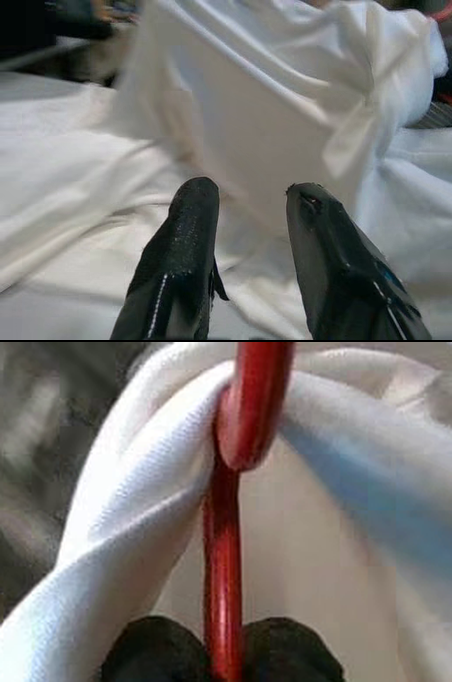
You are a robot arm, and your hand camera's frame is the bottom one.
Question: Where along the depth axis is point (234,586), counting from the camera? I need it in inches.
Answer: 3.3 inches or so.

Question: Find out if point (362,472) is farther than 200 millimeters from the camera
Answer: No

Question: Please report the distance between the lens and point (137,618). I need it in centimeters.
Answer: Its depth is about 8.6 centimeters.

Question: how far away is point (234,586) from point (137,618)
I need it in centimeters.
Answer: I'd say 1.3 centimeters.

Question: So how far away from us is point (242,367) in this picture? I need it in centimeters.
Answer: Point (242,367) sits about 7.2 centimeters away.

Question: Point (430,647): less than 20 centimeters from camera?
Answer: Yes

